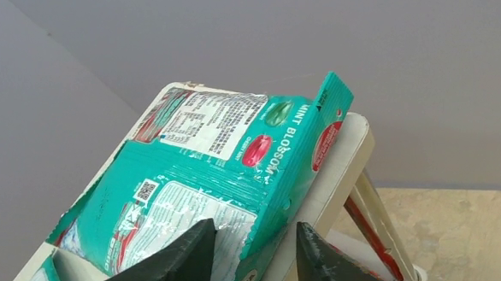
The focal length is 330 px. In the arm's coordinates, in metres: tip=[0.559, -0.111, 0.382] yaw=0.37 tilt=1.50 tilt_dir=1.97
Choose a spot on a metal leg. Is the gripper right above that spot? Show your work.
Metal leg: at (365, 208)
Going straight down, the gripper lands at: (254, 228)
Error right in the picture ≈ 0.036 m
Error up in the picture ≈ 0.046 m
Picture right, in the arm's axes = (cos(yaw), sin(yaw)) = (cos(0.37), sin(0.37)) = (0.932, 0.362)
Picture up, in the arm's axes = (-sin(yaw), cos(yaw)) = (-0.362, 0.932)
Move = error right · picture right + error up · picture up = 0.036 · (0.932, 0.362) + 0.046 · (-0.362, 0.932) = (0.017, 0.056) m
New position = tip + move = (0.559, -0.111) + (0.017, 0.056) = (0.576, -0.055) m
Distance to move = √(0.017² + 0.056²) = 0.059 m
Lined up (within 0.02 m)? 0.059 ≥ 0.02, so no
